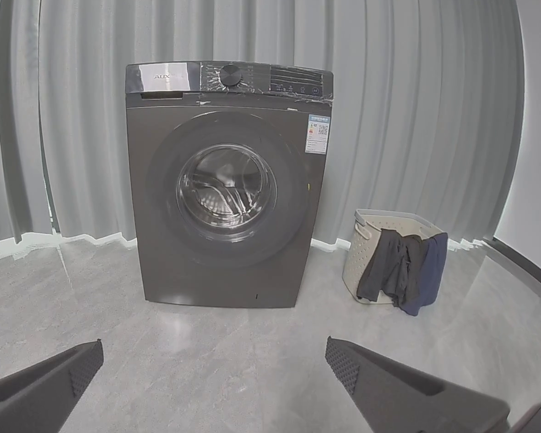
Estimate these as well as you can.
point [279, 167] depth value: 0.678 m.
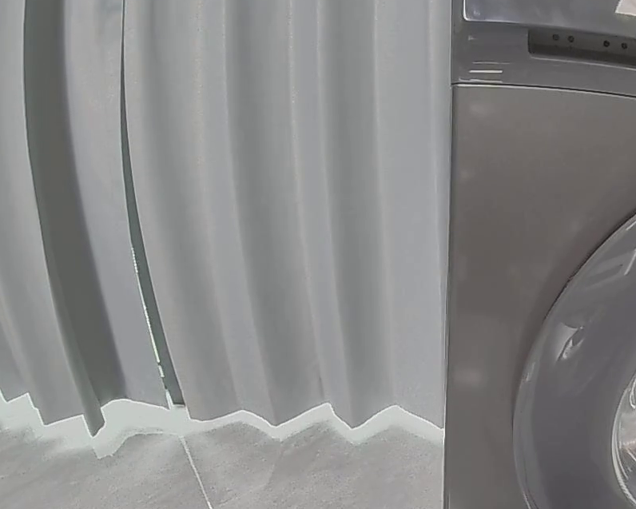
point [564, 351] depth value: 0.256 m.
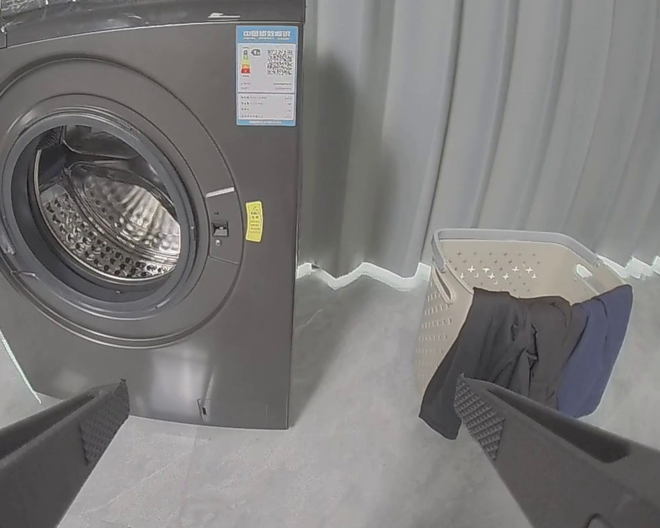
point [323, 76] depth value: 0.828 m.
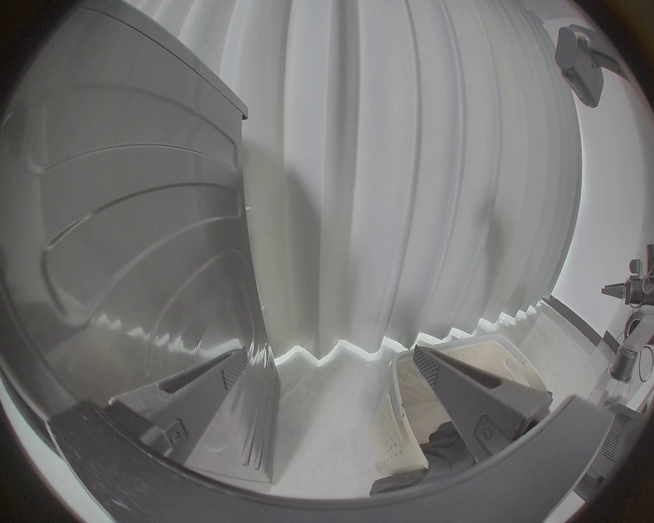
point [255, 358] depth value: 0.344 m.
